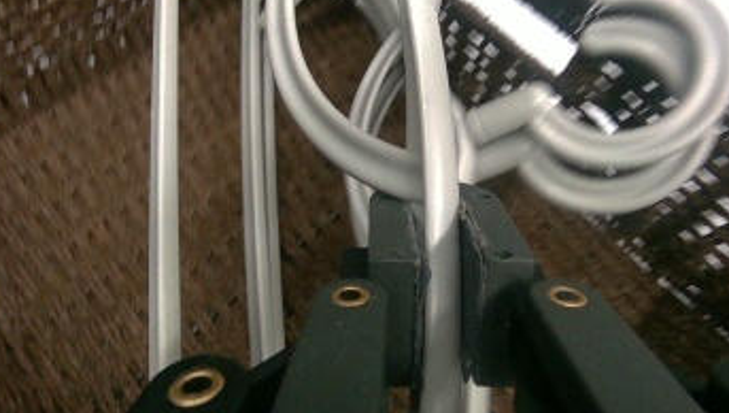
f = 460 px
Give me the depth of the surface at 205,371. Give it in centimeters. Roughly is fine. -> approximately 6 centimeters
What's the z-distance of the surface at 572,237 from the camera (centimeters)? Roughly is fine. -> approximately 23 centimeters
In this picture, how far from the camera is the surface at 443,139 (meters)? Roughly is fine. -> approximately 0.10 meters
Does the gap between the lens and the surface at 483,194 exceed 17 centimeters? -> no
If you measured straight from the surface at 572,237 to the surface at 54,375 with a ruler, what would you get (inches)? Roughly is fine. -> approximately 10 inches
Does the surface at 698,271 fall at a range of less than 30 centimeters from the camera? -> yes
